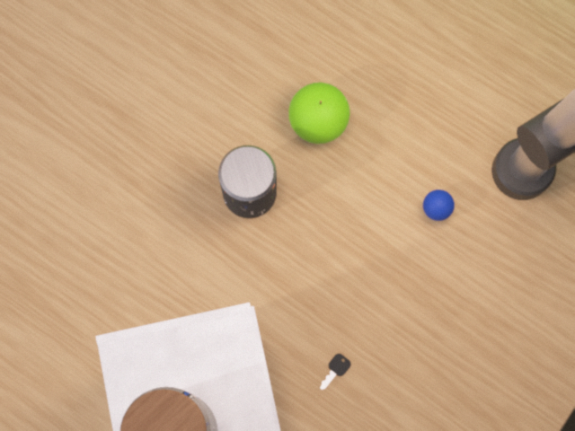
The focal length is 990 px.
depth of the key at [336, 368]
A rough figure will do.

From where the picture was taken, the key at [336, 368] is about 1.3 m away.

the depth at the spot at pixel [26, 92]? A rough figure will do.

The spot at pixel [26, 92] lies at roughly 1.4 m from the camera.

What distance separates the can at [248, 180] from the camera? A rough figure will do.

The can at [248, 180] is at a depth of 1.3 m.

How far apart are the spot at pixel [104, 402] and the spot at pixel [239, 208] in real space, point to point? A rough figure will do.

The segment joining the spot at pixel [104, 402] and the spot at pixel [239, 208] has a length of 0.3 m.

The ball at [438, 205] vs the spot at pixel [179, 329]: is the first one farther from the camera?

Yep

